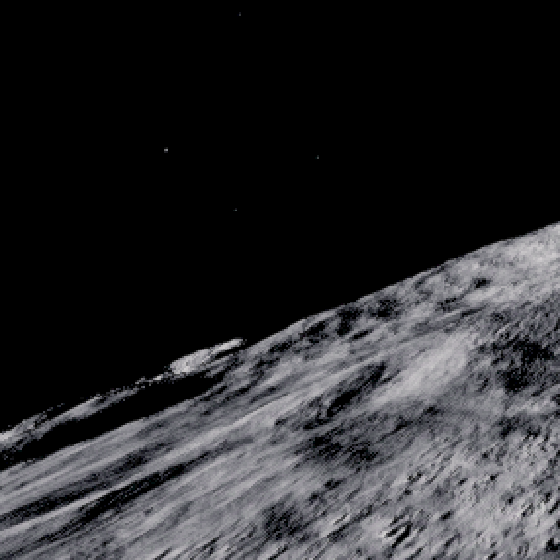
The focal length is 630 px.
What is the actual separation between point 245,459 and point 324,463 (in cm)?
1398

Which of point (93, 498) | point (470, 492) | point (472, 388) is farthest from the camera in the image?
point (93, 498)

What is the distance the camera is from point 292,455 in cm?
4413

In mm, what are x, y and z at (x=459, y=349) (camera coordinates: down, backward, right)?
(6809, -60358, 17884)

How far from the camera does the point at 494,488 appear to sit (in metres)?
21.5

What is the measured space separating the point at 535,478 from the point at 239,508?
61.4ft

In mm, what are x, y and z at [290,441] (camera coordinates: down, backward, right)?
(12706, -51324, 1298)

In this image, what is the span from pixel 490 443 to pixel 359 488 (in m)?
6.35

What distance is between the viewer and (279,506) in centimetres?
3235

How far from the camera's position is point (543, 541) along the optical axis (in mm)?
15323

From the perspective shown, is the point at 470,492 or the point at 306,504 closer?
the point at 470,492

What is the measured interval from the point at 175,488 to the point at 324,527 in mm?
27469

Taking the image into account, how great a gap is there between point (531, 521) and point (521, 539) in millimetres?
1147

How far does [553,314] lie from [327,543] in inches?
1649

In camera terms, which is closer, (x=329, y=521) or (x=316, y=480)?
(x=329, y=521)

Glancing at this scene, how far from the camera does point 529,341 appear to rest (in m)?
50.3

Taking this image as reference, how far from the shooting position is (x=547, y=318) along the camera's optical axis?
5643 centimetres

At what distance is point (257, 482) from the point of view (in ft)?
131

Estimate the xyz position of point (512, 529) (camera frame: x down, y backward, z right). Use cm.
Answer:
(680, -1708, 645)

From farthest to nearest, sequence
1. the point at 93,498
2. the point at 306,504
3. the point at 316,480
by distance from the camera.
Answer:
the point at 93,498 > the point at 316,480 > the point at 306,504

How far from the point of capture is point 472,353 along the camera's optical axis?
5534cm

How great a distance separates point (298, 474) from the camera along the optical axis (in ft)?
123
